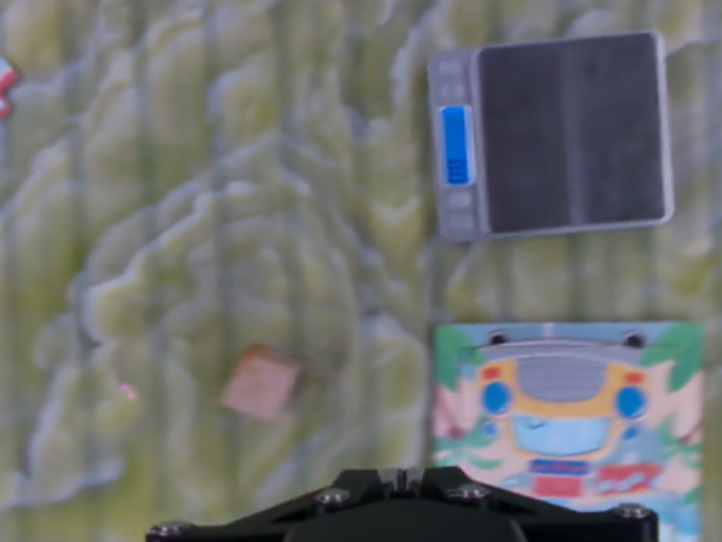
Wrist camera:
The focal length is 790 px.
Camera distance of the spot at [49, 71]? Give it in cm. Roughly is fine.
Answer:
46 cm.
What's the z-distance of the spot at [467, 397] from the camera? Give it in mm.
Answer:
445 mm.
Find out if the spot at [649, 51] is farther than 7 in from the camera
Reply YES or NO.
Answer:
YES.
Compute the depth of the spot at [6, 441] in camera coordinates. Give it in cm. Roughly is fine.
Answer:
47 cm.
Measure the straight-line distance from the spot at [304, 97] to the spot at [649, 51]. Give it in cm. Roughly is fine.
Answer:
19 cm.
